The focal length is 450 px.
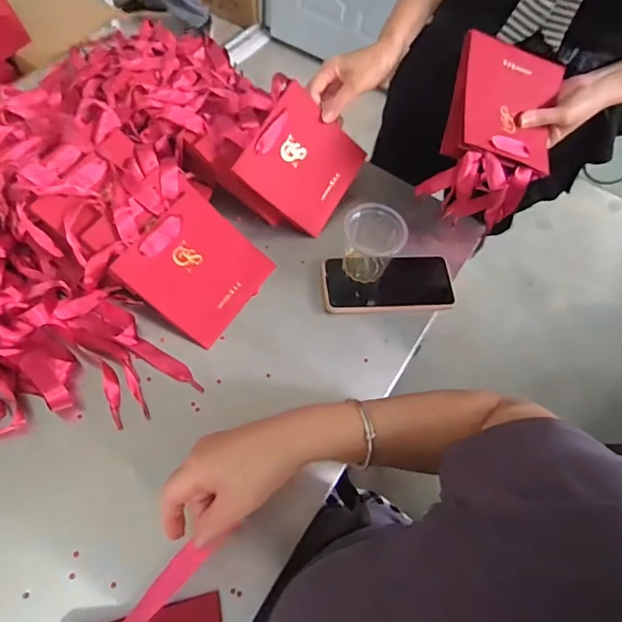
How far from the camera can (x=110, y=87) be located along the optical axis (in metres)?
0.589

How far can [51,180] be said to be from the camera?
495 mm

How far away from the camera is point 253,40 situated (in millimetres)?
2029

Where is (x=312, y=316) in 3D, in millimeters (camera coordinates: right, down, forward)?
(2, 6, 537)

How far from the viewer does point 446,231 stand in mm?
630

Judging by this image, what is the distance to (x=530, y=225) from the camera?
1.634m

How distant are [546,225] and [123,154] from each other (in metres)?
1.558

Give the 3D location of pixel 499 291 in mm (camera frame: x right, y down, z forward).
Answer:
(700, -72, 1684)

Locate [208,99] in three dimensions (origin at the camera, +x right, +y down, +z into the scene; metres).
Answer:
(-0.136, -0.280, 0.600)

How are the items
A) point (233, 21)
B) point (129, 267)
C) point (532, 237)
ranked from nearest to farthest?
point (129, 267) < point (532, 237) < point (233, 21)

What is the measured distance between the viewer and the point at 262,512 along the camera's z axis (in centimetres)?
57.1

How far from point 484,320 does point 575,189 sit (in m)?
0.574

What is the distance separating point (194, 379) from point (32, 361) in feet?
0.531

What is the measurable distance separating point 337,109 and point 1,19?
0.590 meters

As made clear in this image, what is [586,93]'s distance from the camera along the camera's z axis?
0.553m

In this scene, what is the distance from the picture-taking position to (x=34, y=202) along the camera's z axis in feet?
1.615

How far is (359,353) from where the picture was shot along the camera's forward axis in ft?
1.744

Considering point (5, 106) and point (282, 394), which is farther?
point (5, 106)

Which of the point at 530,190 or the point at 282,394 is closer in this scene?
the point at 282,394

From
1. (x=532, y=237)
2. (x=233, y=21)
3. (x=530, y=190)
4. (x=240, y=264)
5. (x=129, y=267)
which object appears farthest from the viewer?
(x=233, y=21)

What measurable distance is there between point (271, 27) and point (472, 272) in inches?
54.11

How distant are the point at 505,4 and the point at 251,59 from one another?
1781 millimetres

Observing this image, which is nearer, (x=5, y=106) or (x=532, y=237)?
(x=5, y=106)
